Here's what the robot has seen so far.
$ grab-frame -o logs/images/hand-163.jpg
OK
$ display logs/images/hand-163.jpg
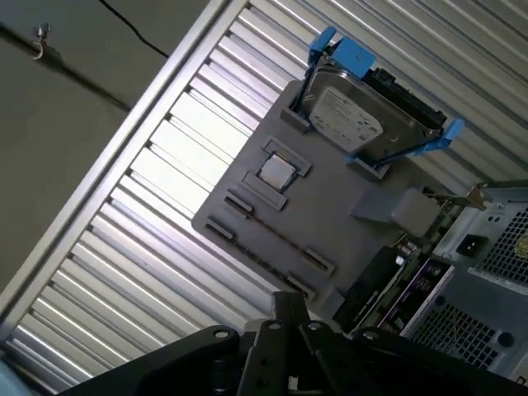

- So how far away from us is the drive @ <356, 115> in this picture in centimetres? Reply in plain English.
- Seen from the camera, the drive @ <356, 115> lies at a depth of 26.5 cm.
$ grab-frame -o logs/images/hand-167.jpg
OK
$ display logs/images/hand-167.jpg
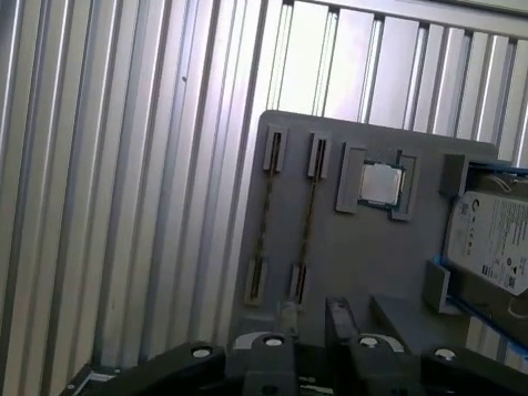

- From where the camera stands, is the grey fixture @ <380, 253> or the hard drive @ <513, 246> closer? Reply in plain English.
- Of the grey fixture @ <380, 253> and the hard drive @ <513, 246>, nearest the camera position is the hard drive.
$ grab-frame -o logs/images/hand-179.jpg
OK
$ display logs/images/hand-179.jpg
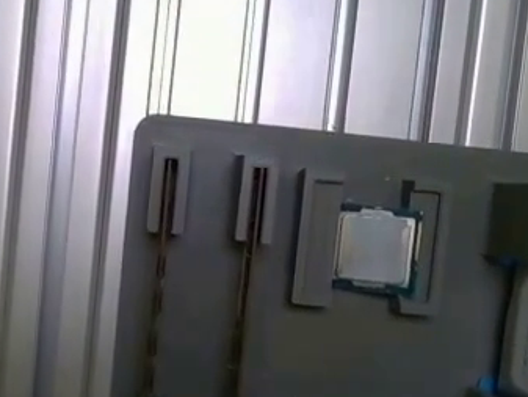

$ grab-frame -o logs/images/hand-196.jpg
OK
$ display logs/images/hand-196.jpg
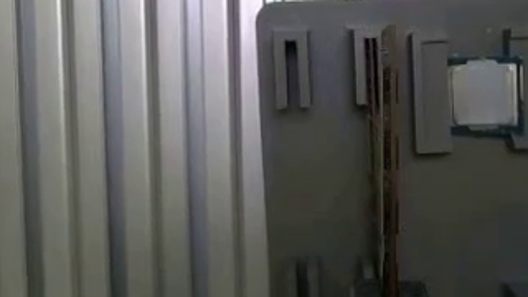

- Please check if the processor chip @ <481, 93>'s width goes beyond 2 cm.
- yes
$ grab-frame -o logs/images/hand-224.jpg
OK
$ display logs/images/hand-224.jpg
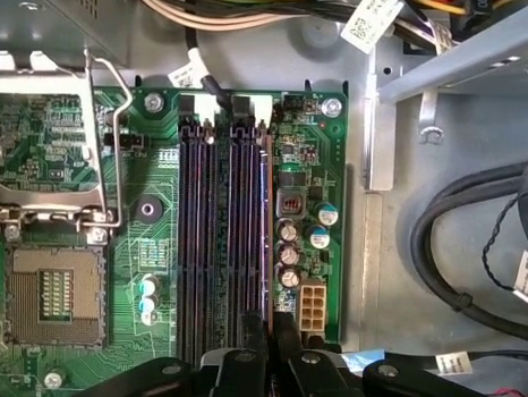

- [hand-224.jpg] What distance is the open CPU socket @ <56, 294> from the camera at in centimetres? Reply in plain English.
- Seen from the camera, the open CPU socket @ <56, 294> lies at a depth of 18.5 cm.
